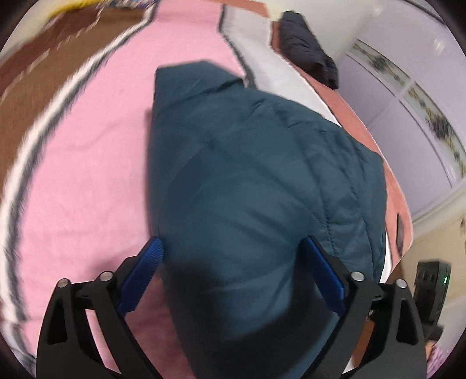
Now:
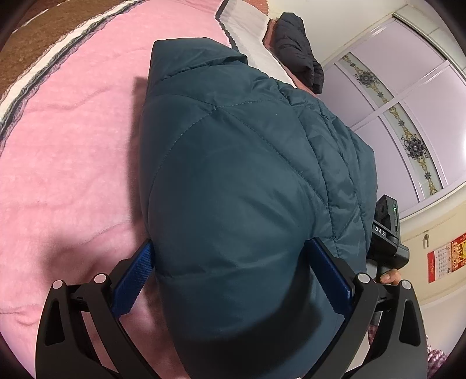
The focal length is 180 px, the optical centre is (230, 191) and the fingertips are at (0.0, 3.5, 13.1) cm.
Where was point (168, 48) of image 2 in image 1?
[168, 78]
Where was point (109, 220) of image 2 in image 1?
[127, 243]
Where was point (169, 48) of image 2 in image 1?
[170, 77]
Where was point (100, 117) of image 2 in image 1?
[113, 152]
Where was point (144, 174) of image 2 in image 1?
[152, 200]
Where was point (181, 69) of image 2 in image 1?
[181, 99]
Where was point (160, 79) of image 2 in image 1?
[162, 110]
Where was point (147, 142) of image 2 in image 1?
[153, 172]
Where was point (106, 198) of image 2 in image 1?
[124, 224]
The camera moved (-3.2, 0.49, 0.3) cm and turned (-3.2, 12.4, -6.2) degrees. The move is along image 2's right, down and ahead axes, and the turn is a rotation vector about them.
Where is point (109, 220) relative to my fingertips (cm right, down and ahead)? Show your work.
Match in image 1: (127, 243)
Lens distortion: large, but it has little effect on this depth
Corrected for the turn = (127, 243) rotated by (3.2, -12.4, 6.2) degrees = (63, 225)
Shift in x = 63 − 109 = -46 px
Pixels from centre = 63 − 230 = -167 px
Depth = (focal length × move right − pixels from centre × move ahead) / shift = (180 × (-3.2) − (-167) × 0.3) / (-46) = (-576 − (-50.1)) / (-46) = -525.9 / (-46) = 11.4 cm
Right of the camera ≈ -9.3 cm
Down from the camera ≈ 2.2 cm
Offset = (right, down, depth) − fingertips = (-9.3, 2.2, 11.4) − (0.0, 3.5, 13.1) = (-9.3, -1.3, -1.7) cm
Between the fingers? no
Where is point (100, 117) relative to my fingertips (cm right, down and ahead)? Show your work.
Match in image 1: (113, 152)
Lens distortion: too large to triangulate
Estimated depth ≈ 13.6 cm
Right of the camera ≈ -13.2 cm
Down from the camera ≈ -7.5 cm
Offset = (right, down, depth) − fingertips = (-13.2, -7.5, 13.6) − (0.0, 3.5, 13.1) = (-13.2, -11.0, 0.5) cm
Between the fingers? no
